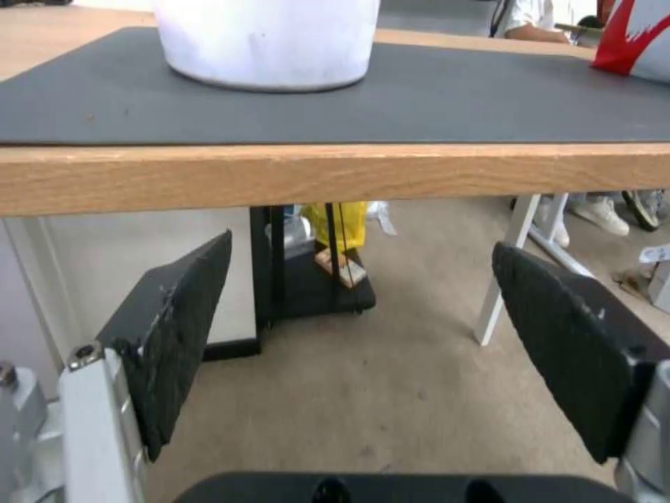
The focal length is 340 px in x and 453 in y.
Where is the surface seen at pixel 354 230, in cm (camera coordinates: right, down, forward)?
(8.9, -7.5, 148.8)

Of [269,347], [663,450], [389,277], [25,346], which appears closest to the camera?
[663,450]

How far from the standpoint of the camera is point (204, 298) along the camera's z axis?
107mm

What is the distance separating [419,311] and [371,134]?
1.174 meters

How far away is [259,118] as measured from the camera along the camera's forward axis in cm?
22.6

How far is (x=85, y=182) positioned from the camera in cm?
16.6

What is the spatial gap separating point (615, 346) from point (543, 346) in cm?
2.4

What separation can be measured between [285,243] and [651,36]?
1124 mm

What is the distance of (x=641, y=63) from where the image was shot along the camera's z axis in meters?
0.478

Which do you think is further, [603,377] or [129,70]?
[129,70]

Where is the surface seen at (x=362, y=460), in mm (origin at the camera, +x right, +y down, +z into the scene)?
(77, 415, 899)

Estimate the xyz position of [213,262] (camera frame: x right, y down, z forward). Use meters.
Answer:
(-0.040, 0.002, 0.112)

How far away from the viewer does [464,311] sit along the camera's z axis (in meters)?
1.350

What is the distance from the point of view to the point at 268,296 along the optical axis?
1.206 metres

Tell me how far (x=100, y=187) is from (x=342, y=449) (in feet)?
2.856

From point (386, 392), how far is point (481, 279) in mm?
718

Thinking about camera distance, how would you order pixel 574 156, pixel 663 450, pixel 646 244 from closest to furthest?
pixel 663 450
pixel 574 156
pixel 646 244

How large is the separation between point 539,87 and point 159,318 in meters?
0.460

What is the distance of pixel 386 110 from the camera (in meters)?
0.266

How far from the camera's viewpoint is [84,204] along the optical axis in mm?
169

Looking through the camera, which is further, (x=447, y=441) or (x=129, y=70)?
(x=447, y=441)

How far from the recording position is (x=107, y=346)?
7.6cm
